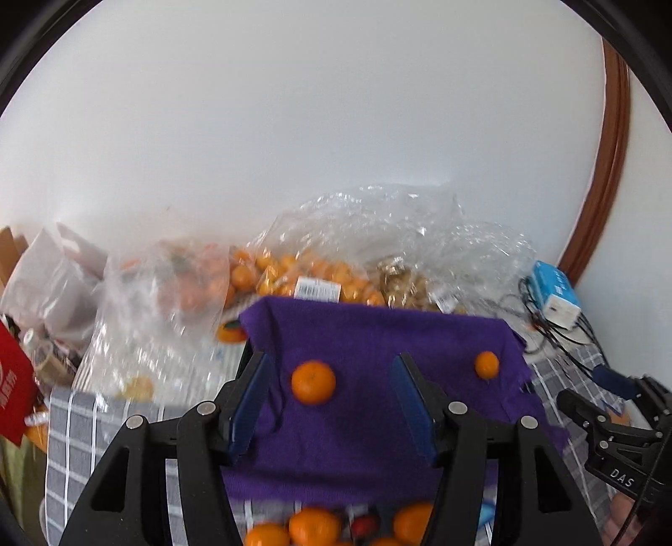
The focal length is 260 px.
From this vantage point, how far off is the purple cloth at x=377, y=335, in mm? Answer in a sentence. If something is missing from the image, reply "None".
As far as I can tell, the purple cloth at x=377, y=335 is 299 millimetres from the camera.

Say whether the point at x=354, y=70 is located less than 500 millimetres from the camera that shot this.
yes

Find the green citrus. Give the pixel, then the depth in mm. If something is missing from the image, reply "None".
None

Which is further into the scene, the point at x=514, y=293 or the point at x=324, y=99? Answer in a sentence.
Out of the point at x=514, y=293 and the point at x=324, y=99, the one further from the camera is the point at x=514, y=293.

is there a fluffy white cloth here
no

